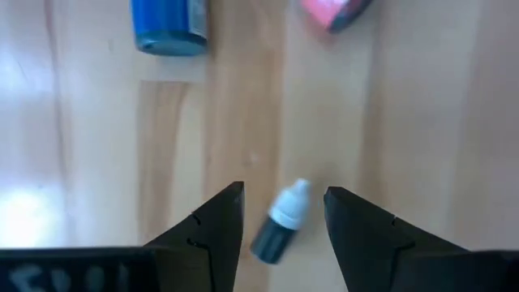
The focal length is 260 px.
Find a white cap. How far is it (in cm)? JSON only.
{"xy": [289, 208], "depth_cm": 13.9}
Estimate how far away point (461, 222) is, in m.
0.134
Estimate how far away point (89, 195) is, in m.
0.171
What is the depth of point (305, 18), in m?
0.132
